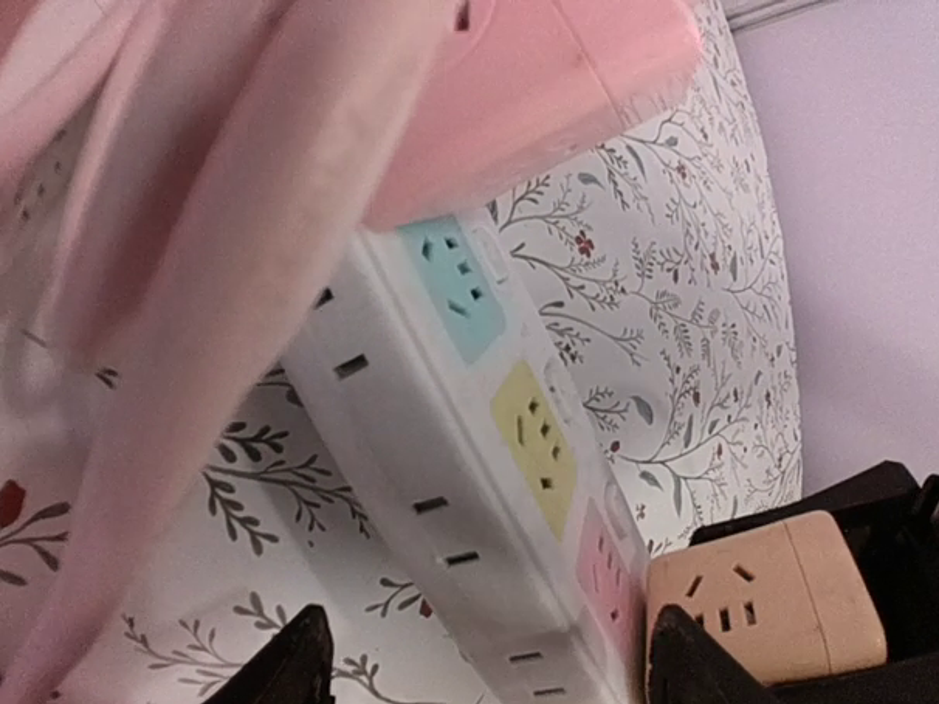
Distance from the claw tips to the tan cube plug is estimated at 7.3 centimeters.
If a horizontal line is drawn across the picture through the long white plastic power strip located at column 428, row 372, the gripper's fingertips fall below it.
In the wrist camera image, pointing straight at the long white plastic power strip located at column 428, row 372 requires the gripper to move up.
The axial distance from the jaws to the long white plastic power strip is 1.7 centimeters.
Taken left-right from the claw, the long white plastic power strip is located 1.1 centimeters left.
